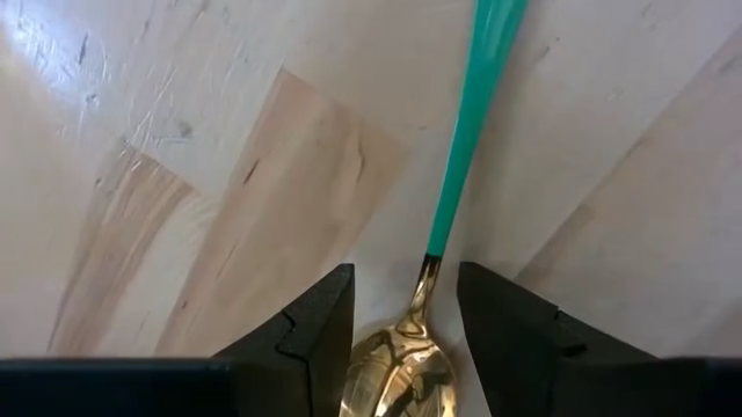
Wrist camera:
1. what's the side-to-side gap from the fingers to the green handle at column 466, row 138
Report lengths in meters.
0.012 m to the right, roughly.
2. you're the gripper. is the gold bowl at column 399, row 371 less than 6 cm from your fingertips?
yes
